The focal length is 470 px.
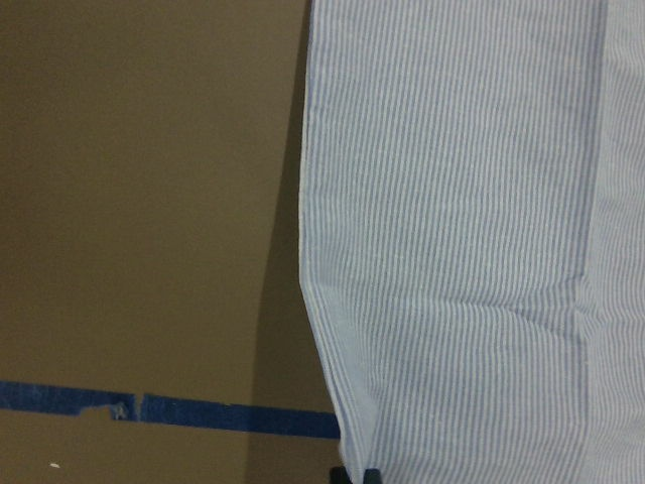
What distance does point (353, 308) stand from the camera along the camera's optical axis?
0.618 ft

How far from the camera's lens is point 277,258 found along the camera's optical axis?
0.185 m

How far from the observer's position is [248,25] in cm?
18.5

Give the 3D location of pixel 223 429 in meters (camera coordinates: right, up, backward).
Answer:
(-0.038, -0.070, -0.179)

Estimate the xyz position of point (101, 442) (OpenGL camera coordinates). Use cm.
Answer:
(-8.1, -7.2, -17.1)

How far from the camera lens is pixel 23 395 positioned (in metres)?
0.166

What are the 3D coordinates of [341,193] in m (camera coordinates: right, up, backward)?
(0.007, 0.021, -0.191)

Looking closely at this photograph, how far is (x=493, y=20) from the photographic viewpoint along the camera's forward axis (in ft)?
0.665

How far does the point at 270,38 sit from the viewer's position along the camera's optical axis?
18.6cm

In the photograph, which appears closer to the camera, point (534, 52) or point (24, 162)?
point (24, 162)

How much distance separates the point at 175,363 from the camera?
176 millimetres

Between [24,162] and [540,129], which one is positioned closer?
[24,162]

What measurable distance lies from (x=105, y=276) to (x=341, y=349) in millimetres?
91

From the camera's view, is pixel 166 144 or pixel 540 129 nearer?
pixel 166 144

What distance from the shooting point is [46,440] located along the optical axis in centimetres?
16.7

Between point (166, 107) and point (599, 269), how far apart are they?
19.4cm

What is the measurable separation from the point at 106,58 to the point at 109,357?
0.111m

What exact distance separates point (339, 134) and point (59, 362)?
0.136 metres

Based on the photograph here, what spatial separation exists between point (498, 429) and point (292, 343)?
0.298ft

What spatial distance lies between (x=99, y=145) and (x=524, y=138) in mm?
175

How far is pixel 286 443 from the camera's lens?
0.184m
